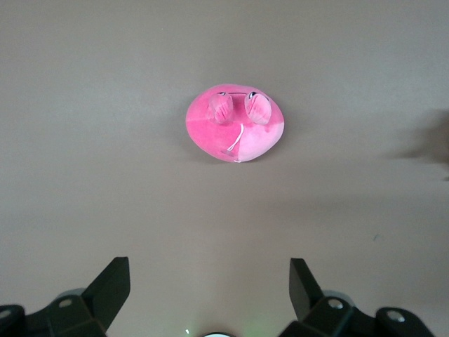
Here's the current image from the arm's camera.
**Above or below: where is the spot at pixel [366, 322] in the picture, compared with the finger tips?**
below

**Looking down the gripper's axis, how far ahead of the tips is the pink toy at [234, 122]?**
0.314 m

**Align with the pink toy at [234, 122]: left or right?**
right

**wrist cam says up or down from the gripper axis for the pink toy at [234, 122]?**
up

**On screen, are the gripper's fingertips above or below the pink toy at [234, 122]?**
below

